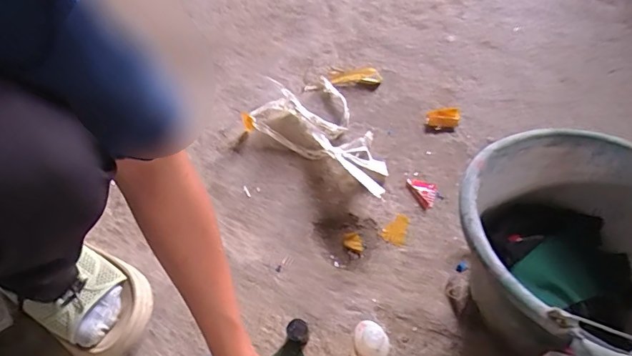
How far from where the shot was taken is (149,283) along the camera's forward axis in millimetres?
543

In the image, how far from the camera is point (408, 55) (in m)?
0.79

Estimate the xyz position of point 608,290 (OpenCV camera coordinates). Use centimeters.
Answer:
(31.4, 12.1, 48.1)

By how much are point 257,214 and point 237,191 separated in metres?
0.05

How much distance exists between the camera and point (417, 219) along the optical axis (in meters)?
0.60

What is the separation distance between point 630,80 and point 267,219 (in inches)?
25.21

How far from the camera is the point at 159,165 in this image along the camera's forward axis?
12.80 inches

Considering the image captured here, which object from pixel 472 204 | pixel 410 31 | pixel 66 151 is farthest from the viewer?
pixel 410 31

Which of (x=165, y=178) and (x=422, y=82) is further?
(x=422, y=82)

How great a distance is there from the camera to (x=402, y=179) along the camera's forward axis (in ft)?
2.10

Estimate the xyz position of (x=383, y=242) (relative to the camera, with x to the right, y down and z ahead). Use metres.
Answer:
(0.087, 0.084, 0.580)

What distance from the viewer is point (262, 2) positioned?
35.50 inches

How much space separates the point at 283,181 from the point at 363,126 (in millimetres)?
162

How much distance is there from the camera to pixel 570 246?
49.3 centimetres

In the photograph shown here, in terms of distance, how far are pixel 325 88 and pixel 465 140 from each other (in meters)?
0.24

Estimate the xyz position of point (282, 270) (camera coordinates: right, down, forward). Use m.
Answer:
(-0.041, 0.115, 0.555)

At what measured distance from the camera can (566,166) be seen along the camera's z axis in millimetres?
498

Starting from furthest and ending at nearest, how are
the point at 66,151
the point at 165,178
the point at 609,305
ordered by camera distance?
the point at 609,305 > the point at 165,178 > the point at 66,151

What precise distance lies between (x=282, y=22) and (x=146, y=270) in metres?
0.54

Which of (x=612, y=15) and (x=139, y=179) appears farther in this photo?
(x=612, y=15)

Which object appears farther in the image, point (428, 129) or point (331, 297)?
point (428, 129)

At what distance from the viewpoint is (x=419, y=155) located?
66.6 centimetres
